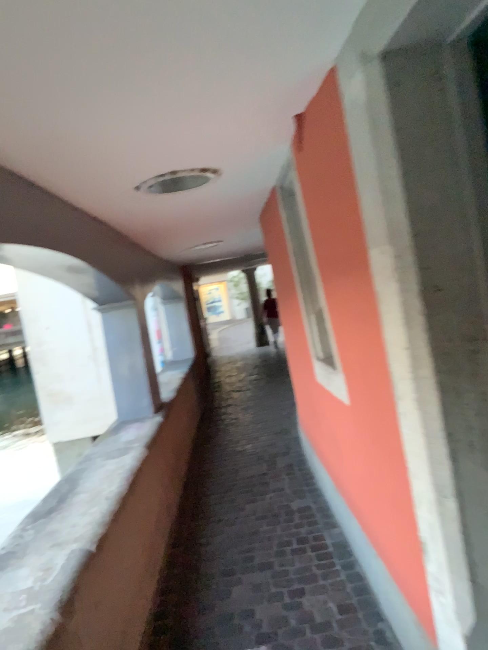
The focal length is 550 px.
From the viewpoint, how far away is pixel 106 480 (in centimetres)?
264

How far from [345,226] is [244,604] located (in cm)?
177

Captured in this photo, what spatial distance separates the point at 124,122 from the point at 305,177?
0.68 meters

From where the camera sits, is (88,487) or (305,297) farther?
(305,297)

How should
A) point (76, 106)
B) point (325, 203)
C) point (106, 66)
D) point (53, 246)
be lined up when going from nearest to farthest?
point (106, 66), point (76, 106), point (325, 203), point (53, 246)

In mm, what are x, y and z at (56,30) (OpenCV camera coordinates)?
(-357, -550, 1048)

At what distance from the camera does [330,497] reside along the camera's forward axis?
296 centimetres

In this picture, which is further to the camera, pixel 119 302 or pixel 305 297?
pixel 119 302

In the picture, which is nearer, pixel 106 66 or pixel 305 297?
pixel 106 66

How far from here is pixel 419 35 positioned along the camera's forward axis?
48.3 inches

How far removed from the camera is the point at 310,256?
9.29 ft

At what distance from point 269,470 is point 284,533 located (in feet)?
3.53

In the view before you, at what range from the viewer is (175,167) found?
2271 mm

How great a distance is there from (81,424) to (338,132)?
119 inches

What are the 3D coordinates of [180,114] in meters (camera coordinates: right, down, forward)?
(-0.19, -0.62, 1.67)

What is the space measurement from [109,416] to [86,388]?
293 mm

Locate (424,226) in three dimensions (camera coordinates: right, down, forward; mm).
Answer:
(443, -224, 1336)

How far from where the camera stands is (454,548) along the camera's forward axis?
1397mm

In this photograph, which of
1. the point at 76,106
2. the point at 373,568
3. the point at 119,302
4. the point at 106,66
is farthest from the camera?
the point at 119,302

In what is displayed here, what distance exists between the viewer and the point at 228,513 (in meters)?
3.46

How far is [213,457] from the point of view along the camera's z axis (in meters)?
4.64

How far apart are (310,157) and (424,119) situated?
1.91 ft

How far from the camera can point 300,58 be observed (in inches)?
56.1
